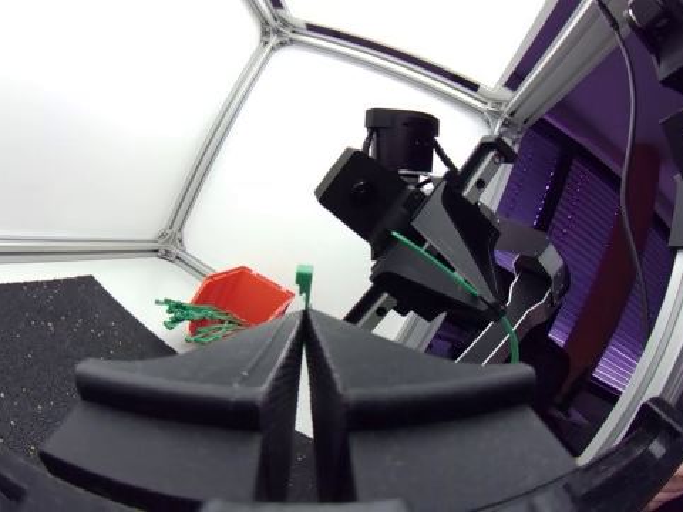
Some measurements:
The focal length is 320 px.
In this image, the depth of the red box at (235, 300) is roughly 72.3cm.
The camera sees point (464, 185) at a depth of 18.7cm.
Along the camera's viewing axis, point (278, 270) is 84.5cm out.
